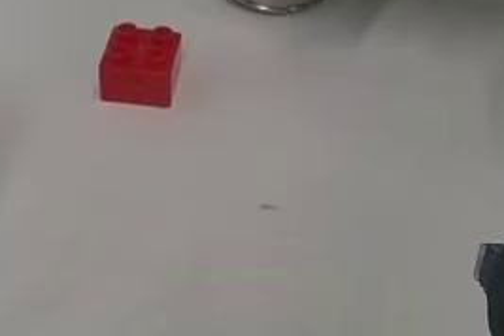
Width of the block please. Measure in inches. Leave out the unit. Answer: 1.3
what depth is the block at
Measure in inches. Leave out the unit. Answer: 12.3
